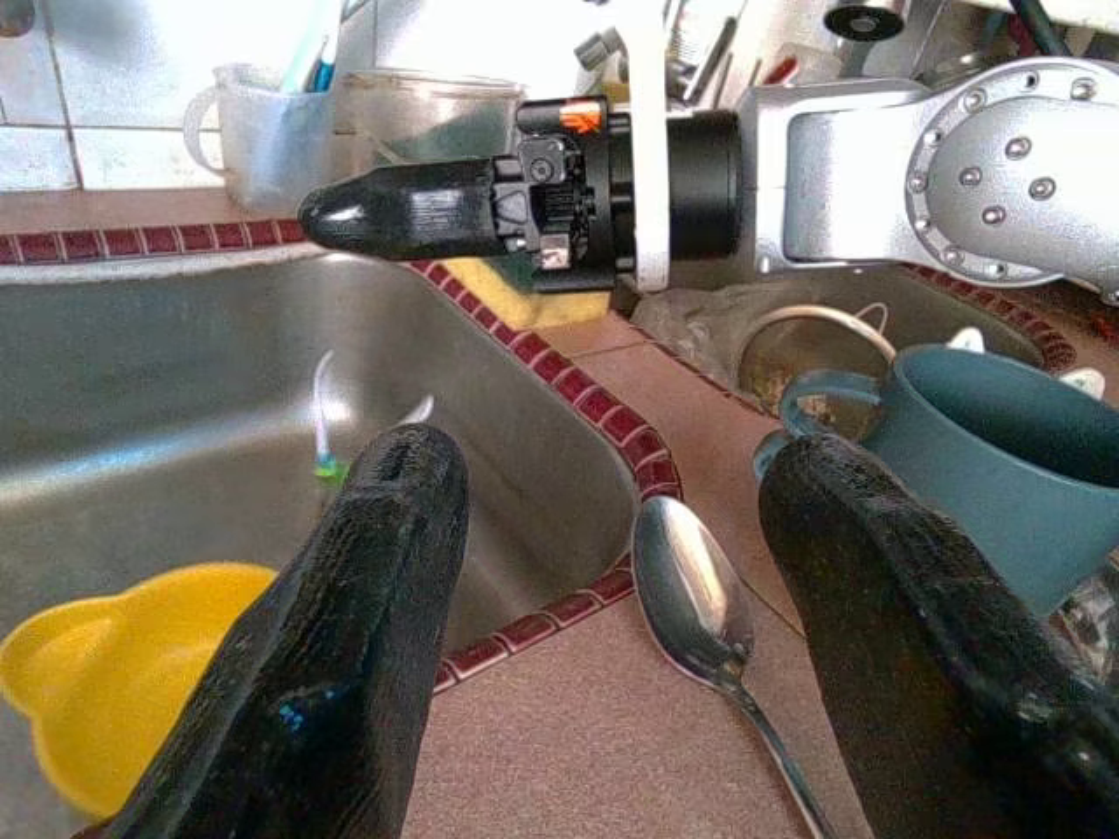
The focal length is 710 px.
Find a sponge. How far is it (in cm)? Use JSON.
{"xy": [502, 287], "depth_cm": 40.2}
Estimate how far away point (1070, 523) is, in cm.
20.2
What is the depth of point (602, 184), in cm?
21.4
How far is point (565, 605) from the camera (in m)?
0.24
